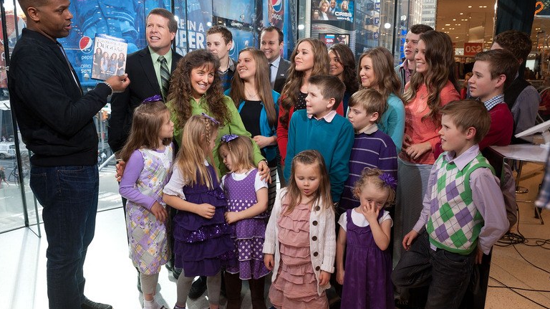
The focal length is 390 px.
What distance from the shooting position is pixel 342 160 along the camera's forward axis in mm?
2241

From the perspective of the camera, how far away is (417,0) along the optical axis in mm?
7286

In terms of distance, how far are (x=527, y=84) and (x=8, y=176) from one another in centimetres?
455

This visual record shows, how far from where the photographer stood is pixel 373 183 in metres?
2.05

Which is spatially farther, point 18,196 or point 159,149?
point 18,196

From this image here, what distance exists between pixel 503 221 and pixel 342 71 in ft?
5.75

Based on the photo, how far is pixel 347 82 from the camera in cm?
308

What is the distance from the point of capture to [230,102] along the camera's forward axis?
2.56m

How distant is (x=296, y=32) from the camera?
22.3 feet

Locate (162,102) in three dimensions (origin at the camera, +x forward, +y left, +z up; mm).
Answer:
(2282, 655, 301)

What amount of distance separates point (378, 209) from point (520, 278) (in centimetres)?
72

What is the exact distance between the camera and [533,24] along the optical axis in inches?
213

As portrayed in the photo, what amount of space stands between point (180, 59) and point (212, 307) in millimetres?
1567

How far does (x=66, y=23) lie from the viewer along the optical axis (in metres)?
1.88

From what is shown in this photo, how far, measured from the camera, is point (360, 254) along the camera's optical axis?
6.75 feet

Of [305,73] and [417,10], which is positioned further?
[417,10]

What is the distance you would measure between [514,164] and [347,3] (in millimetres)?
6103

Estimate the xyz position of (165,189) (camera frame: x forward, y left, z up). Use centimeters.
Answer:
(216, 60, -19)

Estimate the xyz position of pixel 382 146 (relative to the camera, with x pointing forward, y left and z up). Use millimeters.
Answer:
(2254, -623, 46)

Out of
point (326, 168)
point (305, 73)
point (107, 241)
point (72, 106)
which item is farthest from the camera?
point (107, 241)

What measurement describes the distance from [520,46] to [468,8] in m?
4.08

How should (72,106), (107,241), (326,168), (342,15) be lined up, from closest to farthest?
(72,106) → (326,168) → (107,241) → (342,15)

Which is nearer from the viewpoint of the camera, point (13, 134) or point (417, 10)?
point (13, 134)
